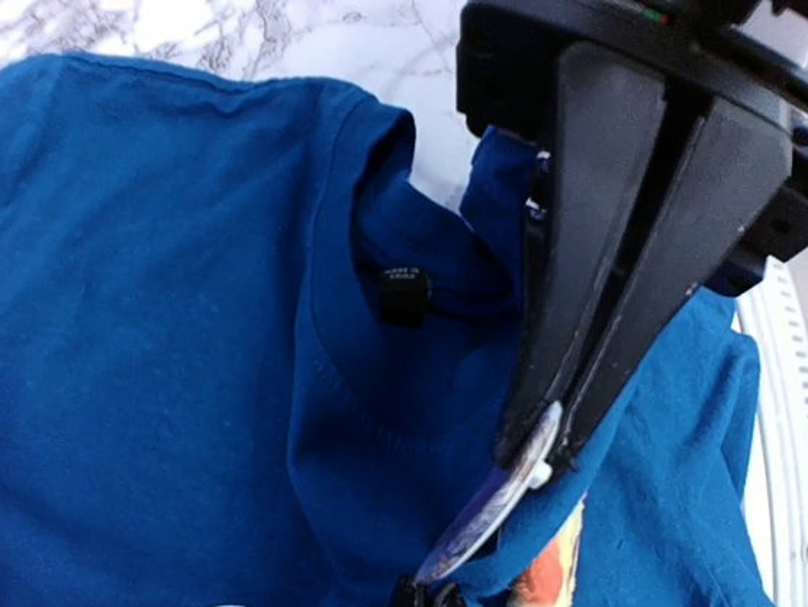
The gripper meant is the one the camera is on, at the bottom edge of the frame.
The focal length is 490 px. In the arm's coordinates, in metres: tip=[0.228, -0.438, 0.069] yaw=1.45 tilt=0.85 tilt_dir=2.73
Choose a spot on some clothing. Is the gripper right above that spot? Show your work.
Clothing: at (215, 458)
Going straight down, the gripper lands at: (427, 597)
Gap right in the picture ≈ -0.049 m
Gap up in the picture ≈ 0.032 m
Picture right, in the arm's axes = (cos(yaw), sin(yaw)) = (cos(1.45), sin(1.45)) = (0.121, 0.993)
Picture up, in the arm's axes = (-sin(yaw), cos(yaw)) = (-0.993, 0.121)
Move = gap right · picture right + gap up · picture up = -0.049 · (0.121, 0.993) + 0.032 · (-0.993, 0.121) = (-0.038, -0.045) m
Goal = tip + move = (0.228, -0.438) + (-0.038, -0.045) = (0.190, -0.483) m
Length of the move = √((-0.038)² + (-0.045)²) = 0.059 m
Lined up (within 0.02 m)? 0.059 ≥ 0.02, so no
